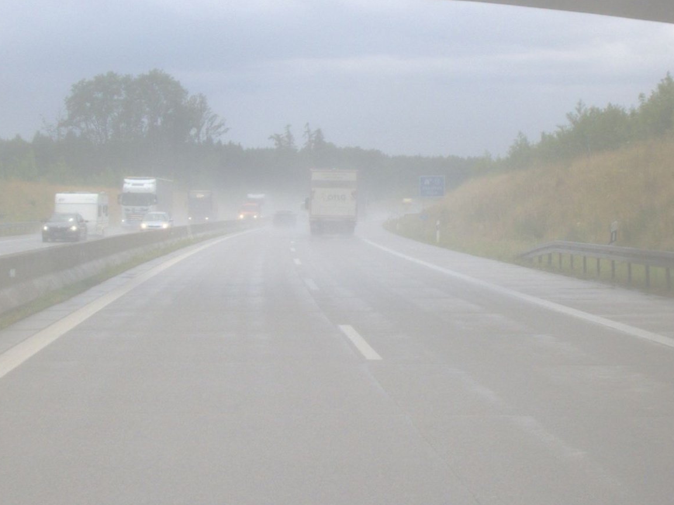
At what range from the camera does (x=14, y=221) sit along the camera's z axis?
2998cm

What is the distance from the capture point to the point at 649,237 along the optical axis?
44.9 meters

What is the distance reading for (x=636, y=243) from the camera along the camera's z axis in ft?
147

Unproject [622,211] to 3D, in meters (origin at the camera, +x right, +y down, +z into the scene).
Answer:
(6.38, -0.92, 45.09)

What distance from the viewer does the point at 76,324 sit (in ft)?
83.9

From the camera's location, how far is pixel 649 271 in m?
45.4

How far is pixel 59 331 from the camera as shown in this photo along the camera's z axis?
23986 millimetres

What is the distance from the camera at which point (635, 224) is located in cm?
4499

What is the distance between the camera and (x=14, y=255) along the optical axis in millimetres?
29870

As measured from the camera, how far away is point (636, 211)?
4486cm
